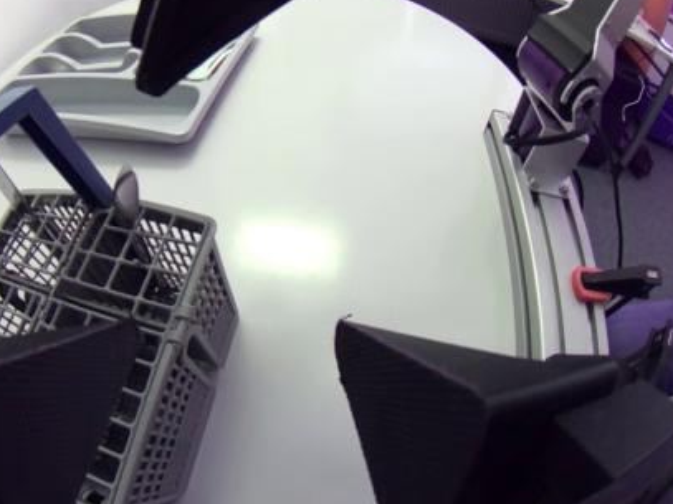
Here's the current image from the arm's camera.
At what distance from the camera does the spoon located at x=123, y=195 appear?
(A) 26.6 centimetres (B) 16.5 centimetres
B
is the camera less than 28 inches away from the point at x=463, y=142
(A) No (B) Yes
B
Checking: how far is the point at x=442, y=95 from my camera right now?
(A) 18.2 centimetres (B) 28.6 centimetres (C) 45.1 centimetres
C
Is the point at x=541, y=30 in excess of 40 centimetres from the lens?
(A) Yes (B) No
B
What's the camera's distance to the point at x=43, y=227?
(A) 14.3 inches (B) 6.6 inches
B
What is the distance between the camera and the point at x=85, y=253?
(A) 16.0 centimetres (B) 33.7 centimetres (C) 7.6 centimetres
A
